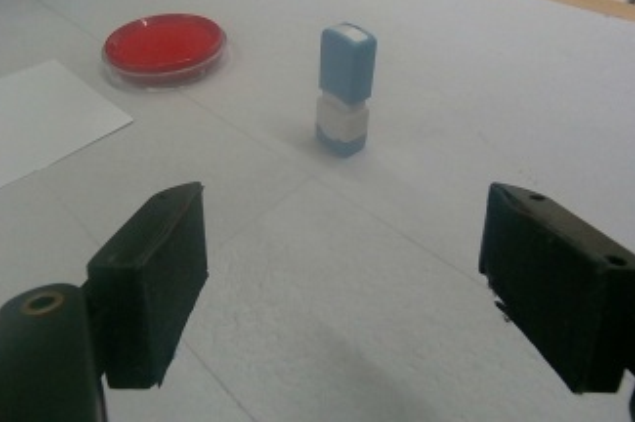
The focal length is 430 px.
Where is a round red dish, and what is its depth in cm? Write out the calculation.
Pixel: (165, 47)
Endpoints: (104, 54), (222, 44)
Span in pixels = sqrt((222 - 104)^2 + (54 - 44)^2) = 118 px
Actual span ≈ 7.4 cm
Distance = focal length * actual span / span in pixels = 430 * 7.4 / 118 = 27.0 cm
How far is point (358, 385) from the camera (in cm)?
13.8
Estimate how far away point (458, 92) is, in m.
0.26
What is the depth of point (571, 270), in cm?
7.1
